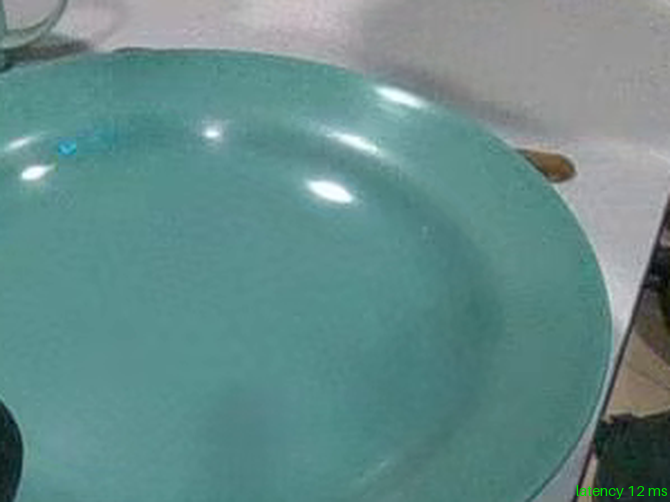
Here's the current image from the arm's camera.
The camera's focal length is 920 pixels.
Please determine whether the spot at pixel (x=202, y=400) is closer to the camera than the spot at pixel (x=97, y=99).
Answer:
yes
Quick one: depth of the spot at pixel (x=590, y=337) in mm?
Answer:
about 229 millimetres
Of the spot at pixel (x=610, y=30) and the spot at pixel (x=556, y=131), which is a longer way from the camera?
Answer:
the spot at pixel (x=610, y=30)
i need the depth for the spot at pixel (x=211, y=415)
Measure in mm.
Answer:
about 228 millimetres
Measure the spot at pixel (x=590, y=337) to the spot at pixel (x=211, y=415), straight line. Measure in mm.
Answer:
about 96 millimetres
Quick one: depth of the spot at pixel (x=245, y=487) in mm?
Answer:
about 210 millimetres
